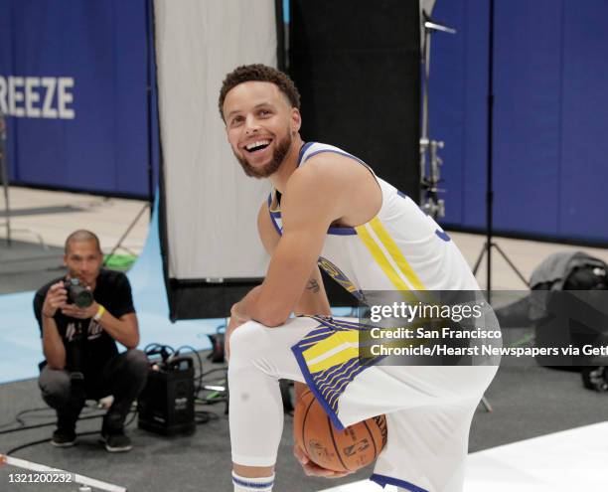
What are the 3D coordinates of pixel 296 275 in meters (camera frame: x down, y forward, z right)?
(0.08, 2.71, -0.02)

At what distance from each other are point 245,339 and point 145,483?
1760 mm

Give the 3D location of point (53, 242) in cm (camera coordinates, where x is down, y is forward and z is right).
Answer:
(-4, 1062, -261)

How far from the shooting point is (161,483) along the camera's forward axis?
168 inches

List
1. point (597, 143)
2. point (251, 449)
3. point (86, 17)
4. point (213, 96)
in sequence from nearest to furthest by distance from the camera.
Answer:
point (251, 449), point (213, 96), point (597, 143), point (86, 17)

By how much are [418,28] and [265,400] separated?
9.00 feet

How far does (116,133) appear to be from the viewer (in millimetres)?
13672

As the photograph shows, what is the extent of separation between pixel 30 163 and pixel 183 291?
34.3ft

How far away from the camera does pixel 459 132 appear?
10.7 meters

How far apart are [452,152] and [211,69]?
6123 millimetres

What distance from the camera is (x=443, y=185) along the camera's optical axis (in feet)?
35.4

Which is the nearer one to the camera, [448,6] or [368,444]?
[368,444]

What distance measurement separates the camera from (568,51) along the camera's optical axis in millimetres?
9812

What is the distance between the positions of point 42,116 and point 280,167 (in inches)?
483

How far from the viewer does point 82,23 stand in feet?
45.0

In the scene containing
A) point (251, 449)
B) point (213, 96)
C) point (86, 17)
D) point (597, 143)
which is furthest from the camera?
point (86, 17)

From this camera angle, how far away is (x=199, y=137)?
511cm

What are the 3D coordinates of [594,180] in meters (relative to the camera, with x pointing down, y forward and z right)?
(-0.63, 9.73, 2.77)

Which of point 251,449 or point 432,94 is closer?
point 251,449

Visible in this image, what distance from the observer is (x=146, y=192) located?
1345 centimetres

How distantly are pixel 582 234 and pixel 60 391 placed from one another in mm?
6575

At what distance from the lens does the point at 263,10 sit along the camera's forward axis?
199 inches

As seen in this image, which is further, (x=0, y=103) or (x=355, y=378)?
(x=0, y=103)
